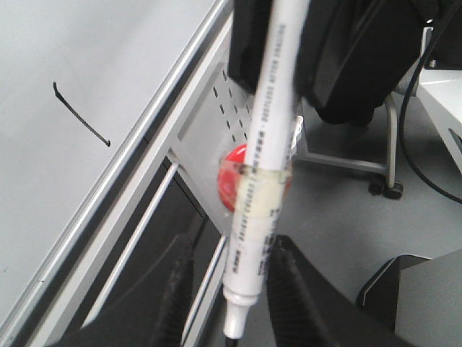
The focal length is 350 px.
How much should the claw move across and up or down to aim at the white marker?
A) 0.009 m to the right, 0.031 m down B) 0.009 m to the right, 0.031 m up
=> B) 0.009 m to the right, 0.031 m up
If I'm looking through this camera, how far away is the white marker?
A) 0.274 m B) 0.138 m C) 0.194 m D) 0.097 m
=> D) 0.097 m
